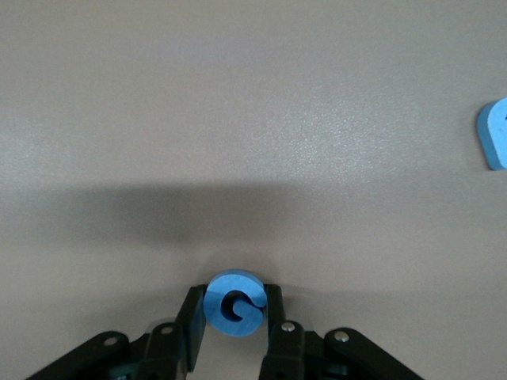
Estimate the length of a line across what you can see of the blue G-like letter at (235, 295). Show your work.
Physical size ≈ 3.1 cm
Edge pixels: (228, 334), (241, 270)
Apparent size = sqrt((241 - 228)^2 + (334 - 270)^2) = 65 px
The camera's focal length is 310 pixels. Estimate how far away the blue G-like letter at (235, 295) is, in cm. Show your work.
Distance from the camera = focal length * physical size / apparent size = 310 * 3.1 / 65 = 14.8 cm
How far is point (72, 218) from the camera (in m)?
0.153
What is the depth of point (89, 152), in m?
0.152
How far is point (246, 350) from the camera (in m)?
0.155
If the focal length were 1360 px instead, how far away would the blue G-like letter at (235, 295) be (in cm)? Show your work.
Distance from the camera = focal length * physical size / apparent size = 1360 * 3.1 / 65 = 64.9 cm
